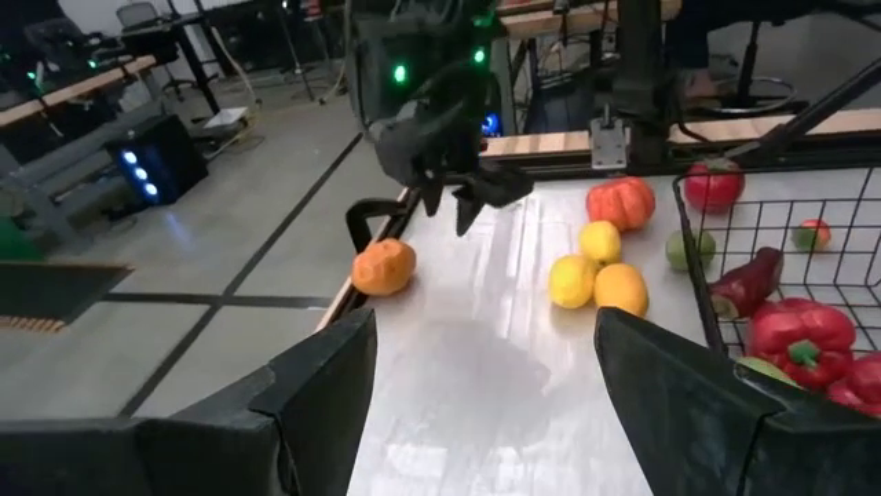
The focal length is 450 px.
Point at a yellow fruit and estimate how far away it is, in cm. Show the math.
Position in the image: (620, 284)
Edges: (595, 281), (647, 294)
Size in the image = √((647 - 595)² + (294 - 281)²) = 54 px
Real size ≈ 5.1 cm
Depth = focal length · real size / size in the image = 450 · 5.1 / 54 = 42.5 cm
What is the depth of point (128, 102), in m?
3.354
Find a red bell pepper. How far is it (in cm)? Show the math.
Position in the image: (803, 335)
Edges: (783, 371), (822, 304)
Size in the image = √((822 - 783)² + (371 - 304)²) = 78 px
Real size ≈ 6.1 cm
Depth = focal length · real size / size in the image = 450 · 6.1 / 78 = 35.2 cm
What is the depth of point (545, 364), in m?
0.453
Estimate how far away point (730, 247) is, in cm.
53.1
